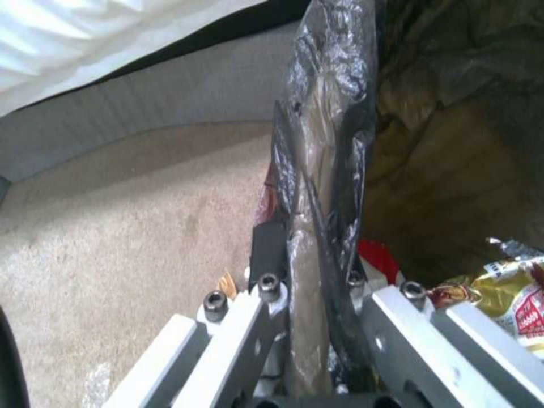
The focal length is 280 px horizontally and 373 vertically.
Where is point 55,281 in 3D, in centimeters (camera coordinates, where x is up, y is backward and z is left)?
(-12.1, -59.2, 46.4)

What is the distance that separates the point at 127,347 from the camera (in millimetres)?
534

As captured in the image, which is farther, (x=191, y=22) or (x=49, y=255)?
(x=49, y=255)

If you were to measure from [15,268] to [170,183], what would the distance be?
0.363 meters

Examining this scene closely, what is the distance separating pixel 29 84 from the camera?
45.2cm

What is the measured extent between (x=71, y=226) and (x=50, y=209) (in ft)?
0.248

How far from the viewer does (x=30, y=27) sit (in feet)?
1.294

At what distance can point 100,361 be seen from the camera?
532 mm

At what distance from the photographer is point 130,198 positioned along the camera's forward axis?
0.644 metres

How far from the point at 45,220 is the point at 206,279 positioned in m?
0.419

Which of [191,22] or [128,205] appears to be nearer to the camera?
[191,22]

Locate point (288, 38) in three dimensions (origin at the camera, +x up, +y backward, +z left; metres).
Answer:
(0.240, -0.525, -0.034)

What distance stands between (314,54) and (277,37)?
434mm

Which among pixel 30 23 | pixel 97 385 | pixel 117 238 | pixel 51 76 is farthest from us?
pixel 117 238

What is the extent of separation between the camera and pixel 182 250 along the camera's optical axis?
0.588 metres

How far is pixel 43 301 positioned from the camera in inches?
22.87

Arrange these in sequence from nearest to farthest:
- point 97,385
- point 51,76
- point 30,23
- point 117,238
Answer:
point 30,23 < point 51,76 < point 97,385 < point 117,238

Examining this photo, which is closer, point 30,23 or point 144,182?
point 30,23

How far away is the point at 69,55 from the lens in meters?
0.428

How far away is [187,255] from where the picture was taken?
583 millimetres

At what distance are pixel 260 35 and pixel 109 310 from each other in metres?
0.509

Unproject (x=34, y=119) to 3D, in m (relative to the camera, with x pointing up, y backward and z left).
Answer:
(0.143, -0.602, 0.519)

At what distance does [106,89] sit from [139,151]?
0.129 m
